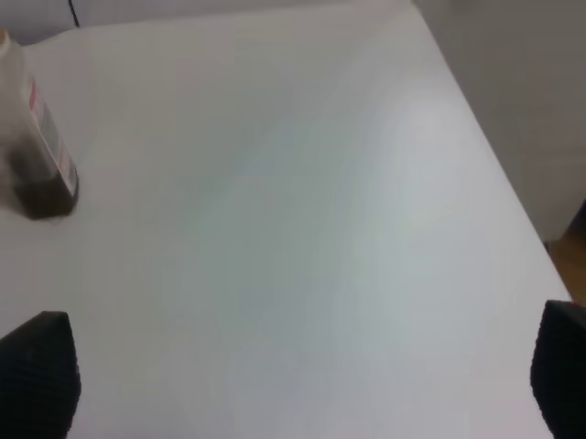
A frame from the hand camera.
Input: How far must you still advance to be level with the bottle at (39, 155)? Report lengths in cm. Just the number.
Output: 30.1
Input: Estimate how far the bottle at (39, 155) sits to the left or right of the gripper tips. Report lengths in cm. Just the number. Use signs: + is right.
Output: -18.9
